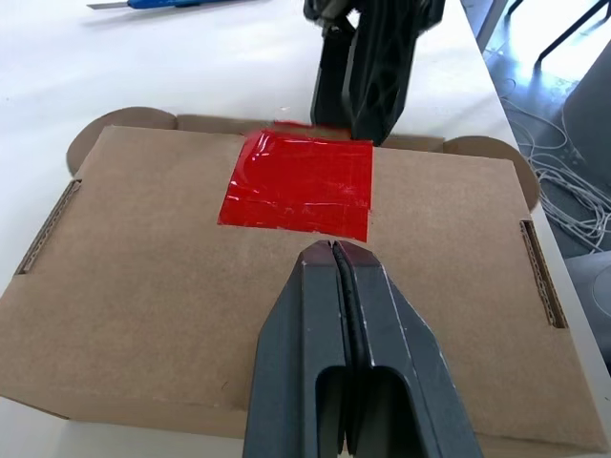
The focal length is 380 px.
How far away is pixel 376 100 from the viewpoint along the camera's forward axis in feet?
0.466

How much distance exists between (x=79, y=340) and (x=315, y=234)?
67 millimetres

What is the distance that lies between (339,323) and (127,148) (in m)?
0.109

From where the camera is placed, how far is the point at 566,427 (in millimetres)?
81

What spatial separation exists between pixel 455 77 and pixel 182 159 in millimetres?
230

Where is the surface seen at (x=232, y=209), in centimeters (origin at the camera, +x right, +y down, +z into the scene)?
(-2.2, -0.6, 11.7)

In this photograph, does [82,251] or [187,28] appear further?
[187,28]

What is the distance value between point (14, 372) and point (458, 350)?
0.346 ft

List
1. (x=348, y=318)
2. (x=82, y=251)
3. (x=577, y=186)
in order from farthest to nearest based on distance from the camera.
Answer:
(x=577, y=186)
(x=82, y=251)
(x=348, y=318)

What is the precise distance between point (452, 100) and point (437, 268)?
0.644 ft

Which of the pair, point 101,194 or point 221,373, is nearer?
point 221,373

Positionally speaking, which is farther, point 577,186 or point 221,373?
point 577,186

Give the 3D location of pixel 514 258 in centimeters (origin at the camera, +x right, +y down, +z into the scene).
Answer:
(6.1, 0.8, 10.9)

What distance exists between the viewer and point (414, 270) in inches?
4.14

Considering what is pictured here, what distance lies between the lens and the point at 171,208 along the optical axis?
11.7 cm

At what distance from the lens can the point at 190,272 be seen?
0.103 meters

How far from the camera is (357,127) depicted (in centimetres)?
14.6

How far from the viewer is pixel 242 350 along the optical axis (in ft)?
0.291

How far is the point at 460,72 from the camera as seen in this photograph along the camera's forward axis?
282mm

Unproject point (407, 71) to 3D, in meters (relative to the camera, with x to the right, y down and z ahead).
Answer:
(0.038, -0.059, 0.139)

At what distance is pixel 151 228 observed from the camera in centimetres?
11.2

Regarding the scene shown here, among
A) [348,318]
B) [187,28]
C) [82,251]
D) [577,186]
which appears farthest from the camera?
[577,186]
